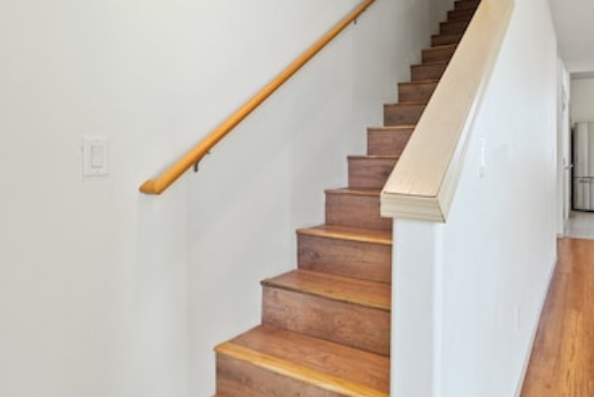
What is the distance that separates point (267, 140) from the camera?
203 cm

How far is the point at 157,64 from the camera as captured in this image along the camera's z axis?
1.58 m

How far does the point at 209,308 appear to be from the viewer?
5.98ft

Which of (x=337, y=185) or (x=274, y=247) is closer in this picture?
(x=274, y=247)

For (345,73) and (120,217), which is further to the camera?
(345,73)

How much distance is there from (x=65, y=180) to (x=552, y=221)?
395 centimetres

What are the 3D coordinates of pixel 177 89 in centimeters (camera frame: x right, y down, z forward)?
(-41, -39, 164)

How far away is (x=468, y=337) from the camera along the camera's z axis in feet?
3.83

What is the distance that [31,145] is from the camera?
52.1 inches

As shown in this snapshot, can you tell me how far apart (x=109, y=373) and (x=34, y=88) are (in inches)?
34.0

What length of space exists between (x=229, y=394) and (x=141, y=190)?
0.85 m

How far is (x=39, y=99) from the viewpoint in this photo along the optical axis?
4.34ft

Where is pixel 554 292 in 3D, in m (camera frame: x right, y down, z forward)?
(2.05, 0.75, 3.34)

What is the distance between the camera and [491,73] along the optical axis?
1.24 meters

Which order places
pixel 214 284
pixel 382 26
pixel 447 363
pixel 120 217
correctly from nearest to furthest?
pixel 447 363 → pixel 120 217 → pixel 214 284 → pixel 382 26

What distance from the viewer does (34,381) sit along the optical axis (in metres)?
1.39

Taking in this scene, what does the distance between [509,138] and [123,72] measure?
139 cm

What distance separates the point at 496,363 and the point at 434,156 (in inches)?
38.2

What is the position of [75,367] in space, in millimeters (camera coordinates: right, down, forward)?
(-611, 470, 1464)

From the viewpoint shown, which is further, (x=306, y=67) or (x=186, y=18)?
(x=306, y=67)

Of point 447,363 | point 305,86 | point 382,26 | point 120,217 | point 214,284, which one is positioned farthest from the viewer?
point 382,26

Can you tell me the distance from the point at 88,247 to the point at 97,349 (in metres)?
0.31

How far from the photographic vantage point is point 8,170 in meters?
1.30
